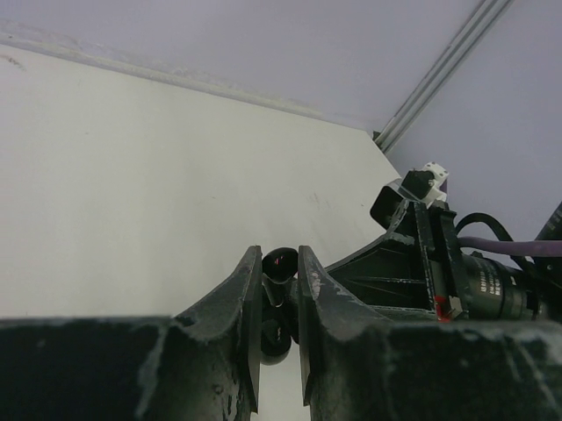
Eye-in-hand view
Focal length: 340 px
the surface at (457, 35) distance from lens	67.6 centimeters.
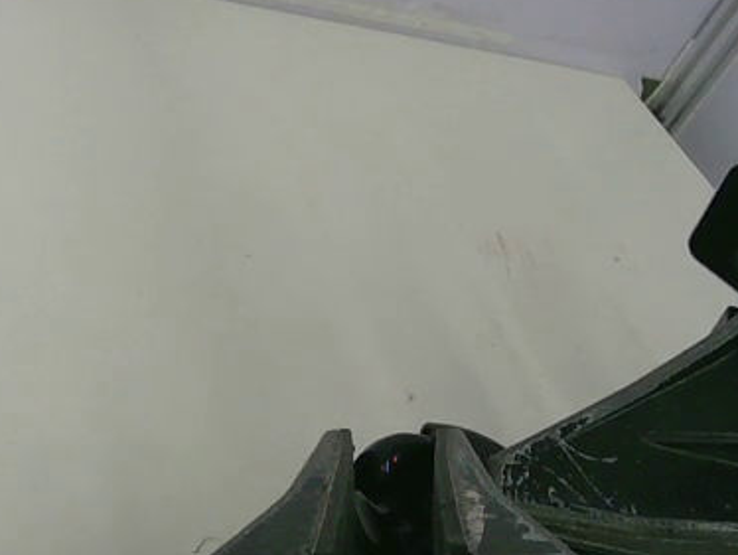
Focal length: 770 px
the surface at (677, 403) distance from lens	15.3 centimeters.
